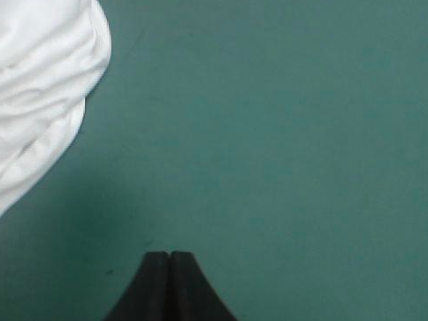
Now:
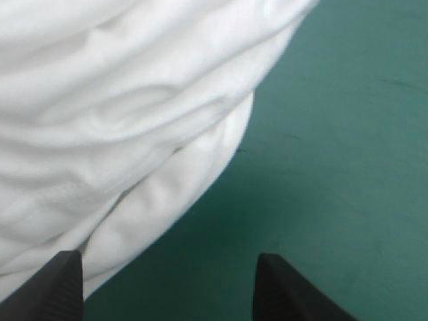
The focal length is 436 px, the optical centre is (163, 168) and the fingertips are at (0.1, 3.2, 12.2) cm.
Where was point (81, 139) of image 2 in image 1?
out of view
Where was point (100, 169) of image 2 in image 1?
[9, 130]
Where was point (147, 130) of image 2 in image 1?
[30, 110]
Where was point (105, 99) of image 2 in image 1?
[10, 96]
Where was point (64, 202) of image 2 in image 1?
out of view
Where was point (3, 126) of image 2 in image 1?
out of view
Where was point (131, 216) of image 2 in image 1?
[26, 159]
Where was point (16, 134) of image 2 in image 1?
out of view
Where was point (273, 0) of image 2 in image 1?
[85, 60]
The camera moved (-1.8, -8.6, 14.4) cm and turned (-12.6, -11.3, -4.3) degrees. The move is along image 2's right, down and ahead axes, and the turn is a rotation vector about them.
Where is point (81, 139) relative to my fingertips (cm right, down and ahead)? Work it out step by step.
In image 1: out of view, so can't triangulate
Depth ~ 10.9 cm
Right of the camera = (x - centre x) * depth / focal length = (81 - 163) * 10.9 / 436 = -2.1 cm
Down from the camera = (y - centre y) * depth / focal length = (139 - 168) * 10.9 / 436 = -0.7 cm
Offset = (right, down, depth) - fingertips = (-2.1, -0.7, 10.9) - (0.1, 3.2, 12.2) = (-2.2, -3.9, -1.3) cm
Would closing now pinch that exact spot? no
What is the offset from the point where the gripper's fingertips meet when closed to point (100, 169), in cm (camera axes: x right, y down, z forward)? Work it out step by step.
In image 1: (9, 130)
Lens distortion: small
Corrected for the turn = (9, 130) rotated by (12.6, 11.3, 4.3) degrees = (103, 26)
Parallax in y = 26 - 169 = -143 px
Pixels from centre = 26 - 168 = -142 px
Depth = (focal length * move down - pixels from centre * move ahead) / parallax = (436 * (-8.6) - (-142) * 14.4) / (-143) = (-3749.6 - (-2044.8)) / (-143) = -1704.8 / (-143) = 11.9 cm
Right of the camera = (x - centre x) * depth / focal length = (100 - 163) * 11.9 / 436 = -1.7 cm
Down from the camera = (y - centre y) * depth / focal length = (169 - 168) * 11.9 / 436 = 0.0 cm
Offset = (right, down, depth) - fingertips = (-1.7, 0.0, 11.9) - (0.1, 3.2, 12.2) = (-1.8, -3.2, -0.3) cm
Would closing now pinch that exact spot? no
